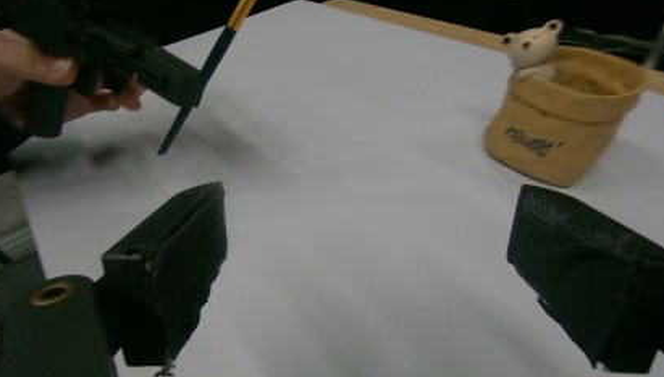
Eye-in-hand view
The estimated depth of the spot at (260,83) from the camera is 0.427 m.
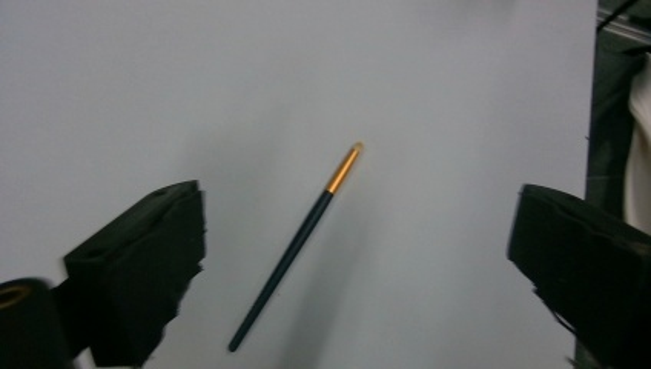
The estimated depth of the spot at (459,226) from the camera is 0.220 m.
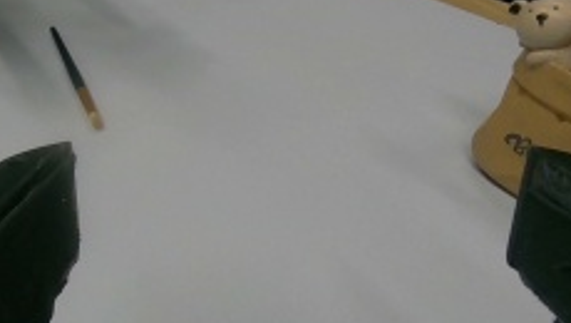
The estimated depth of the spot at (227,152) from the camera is 0.318 m.
